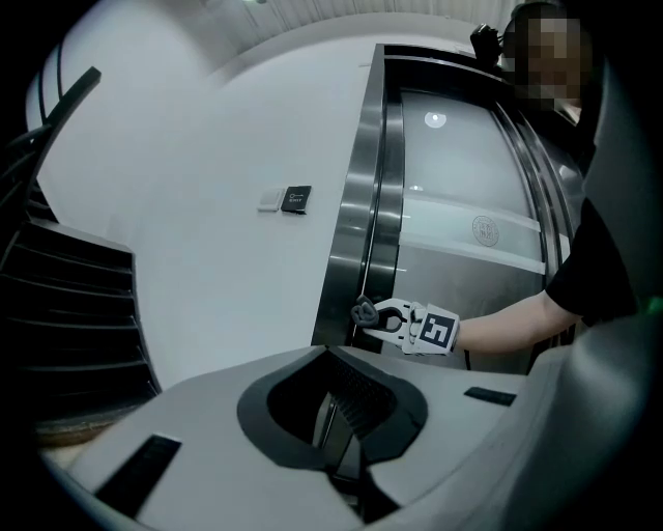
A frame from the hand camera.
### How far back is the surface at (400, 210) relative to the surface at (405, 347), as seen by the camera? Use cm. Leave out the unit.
28

